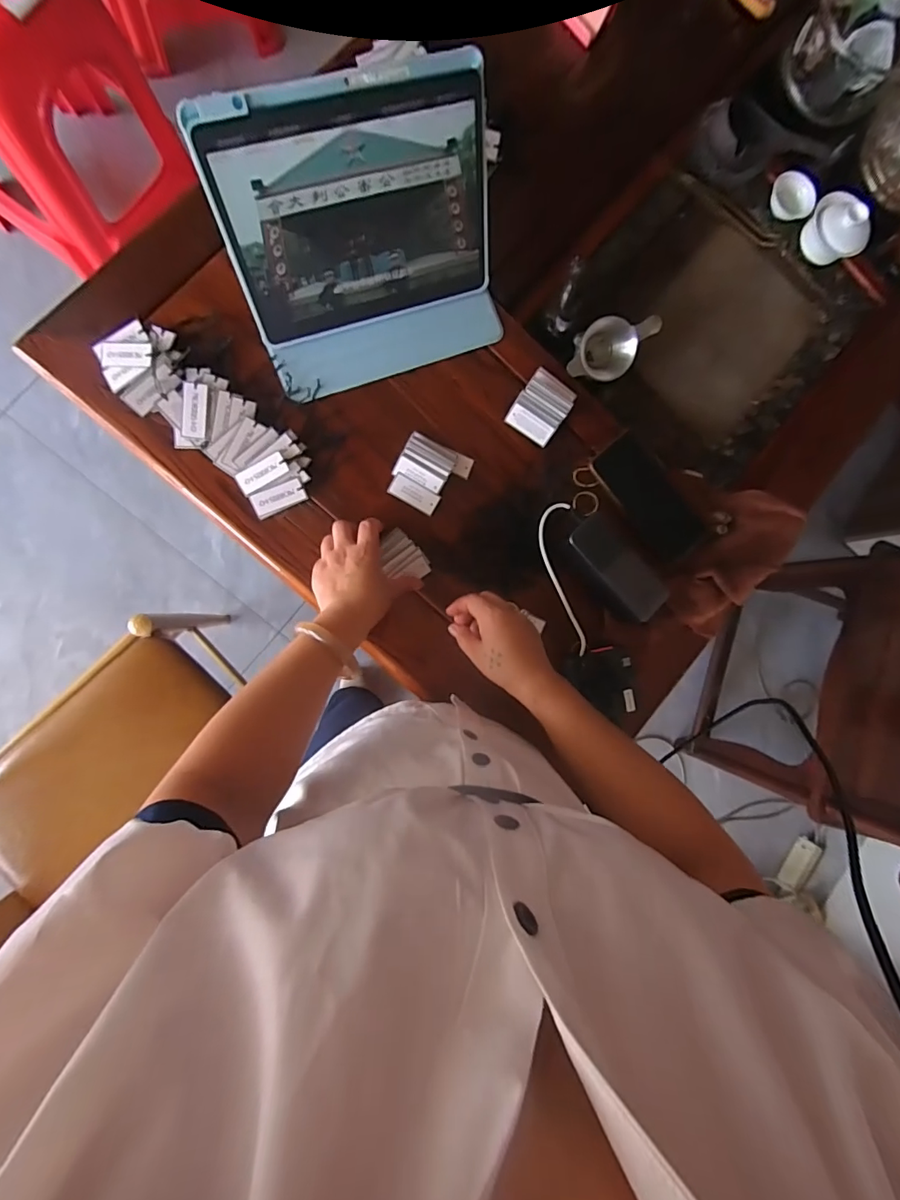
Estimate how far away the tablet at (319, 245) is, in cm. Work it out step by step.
Edge pixels: (328, 72), (386, 379)
True span across the line of sight ≈ 32.3 cm
Span in pixels = √((386 - 328)² + (379 - 72)²) = 312 px
Focal length ≈ 480 px
Depth = focal length · true span / span in pixels = 480 · 32.3 / 312 = 49.7 cm
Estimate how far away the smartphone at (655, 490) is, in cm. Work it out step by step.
Edge pixels: (607, 446), (688, 553)
True span across the line of sight ≈ 16.8 cm
Span in pixels = √((688 - 607)² + (553 - 446)²) = 134 px
Depth = focal length · true span / span in pixels = 480 · 16.8 / 134 = 60.2 cm
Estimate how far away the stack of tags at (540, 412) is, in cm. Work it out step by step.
Edge pixels: (560, 381), (522, 436)
True span across the line of sight ≈ 8.1 cm
Span in pixels = √((560 - 522)² + (436 - 381)²) = 67 px
Depth = focal length · true span / span in pixels = 480 · 8.1 / 67 = 58.0 cm
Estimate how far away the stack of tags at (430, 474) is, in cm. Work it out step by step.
Edge pixels: (405, 443), (468, 477)
True span across the line of sight ≈ 8.3 cm
Span in pixels = √((468 - 405)² + (477 - 443)²) = 72 px
Depth = focal length · true span / span in pixels = 480 · 8.3 / 72 = 55.3 cm
